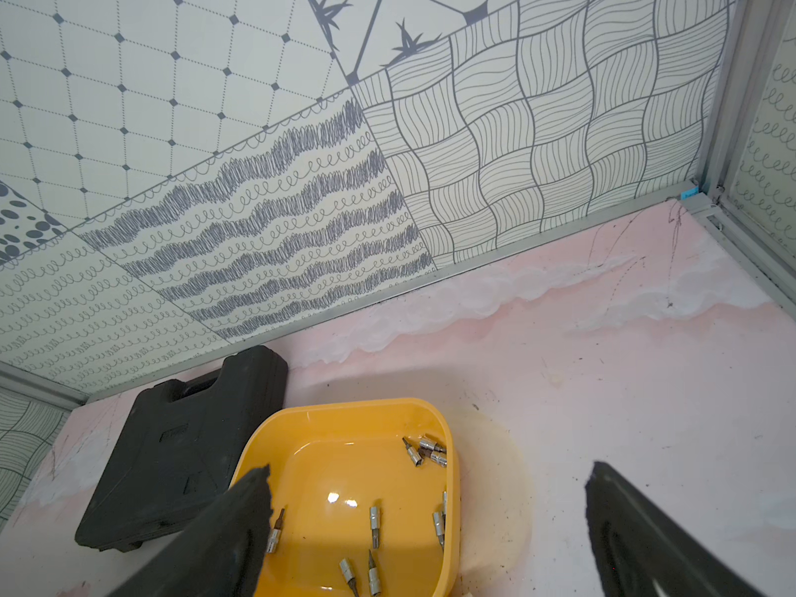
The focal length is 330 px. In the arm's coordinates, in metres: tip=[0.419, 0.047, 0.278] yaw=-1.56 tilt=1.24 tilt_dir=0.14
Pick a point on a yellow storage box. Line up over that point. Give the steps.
Yellow storage box: pixel (334, 459)
Going straight down, the gripper lands at: (538, 578)
Offset right in the picture: about -0.208 m
Offset up in the picture: about 0.106 m
Picture right, in the arm's axes = (cos(yaw), sin(yaw)) = (cos(-1.56), sin(-1.56)) = (0.011, -1.000)
Picture up, in the arm's axes = (-sin(yaw), cos(yaw)) = (1.000, 0.011)
Move = offset right * picture right + offset up * picture up = -0.208 * (0.011, -1.000) + 0.106 * (1.000, 0.011) = (0.104, 0.209) m
New position = tip + move = (0.419, 0.047) + (0.104, 0.209) = (0.523, 0.256) m
Distance to move = sqrt(0.104^2 + 0.209^2) = 0.233 m
Already lined up (within 0.02 m)? 0.233 >= 0.02, so no
